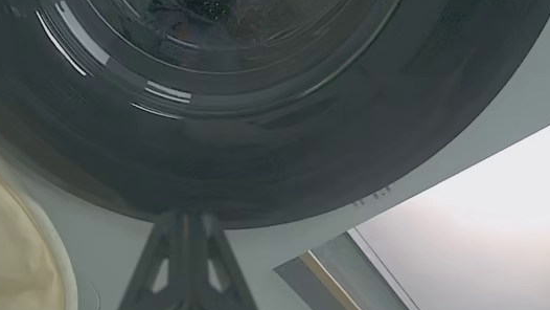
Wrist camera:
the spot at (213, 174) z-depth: 45.5 centimetres.
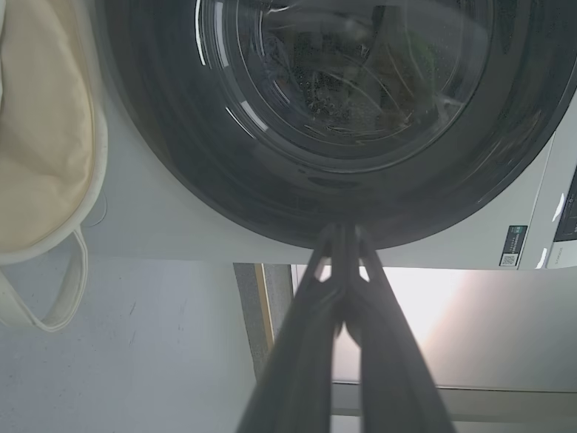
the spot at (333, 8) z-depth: 39.0 centimetres.
